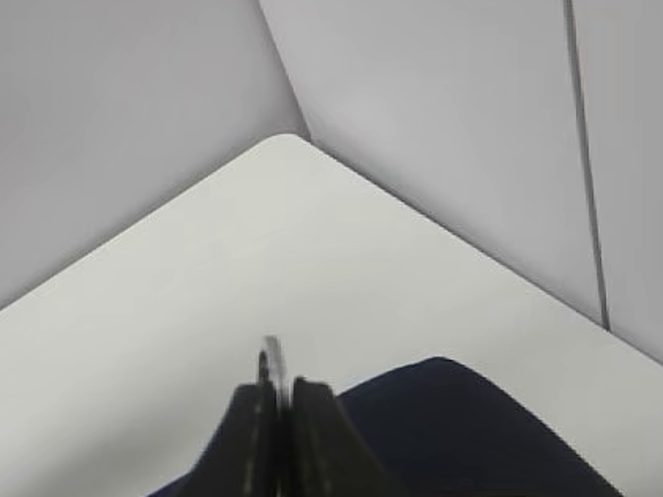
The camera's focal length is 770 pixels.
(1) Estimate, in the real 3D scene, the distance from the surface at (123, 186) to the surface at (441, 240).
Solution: 31.0 cm
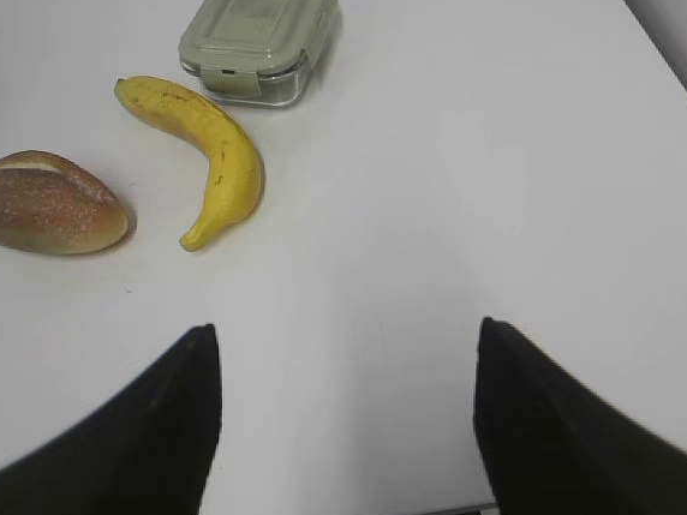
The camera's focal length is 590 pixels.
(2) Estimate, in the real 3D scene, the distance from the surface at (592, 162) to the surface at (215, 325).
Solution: 28.1 cm
